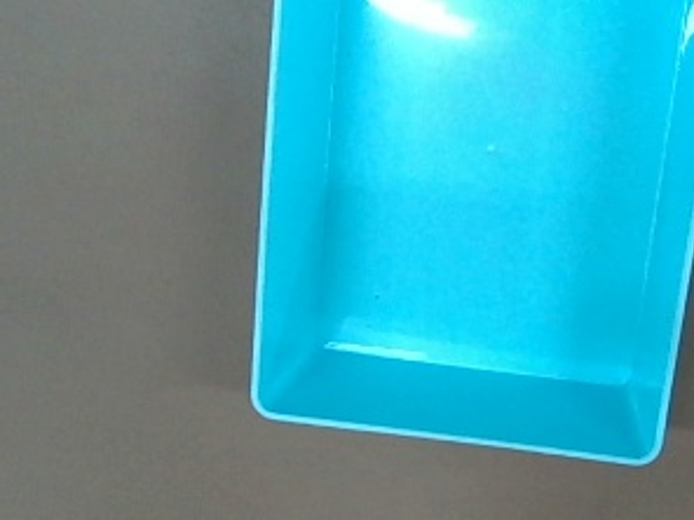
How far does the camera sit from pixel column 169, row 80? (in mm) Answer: about 622 mm
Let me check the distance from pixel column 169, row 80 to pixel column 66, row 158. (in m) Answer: about 0.090 m
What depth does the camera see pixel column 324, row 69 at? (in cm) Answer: about 57.7 cm
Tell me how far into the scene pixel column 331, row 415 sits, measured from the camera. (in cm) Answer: about 55.3 cm
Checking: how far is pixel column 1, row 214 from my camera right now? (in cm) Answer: about 66.8 cm
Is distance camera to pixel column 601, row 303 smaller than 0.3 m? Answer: nope
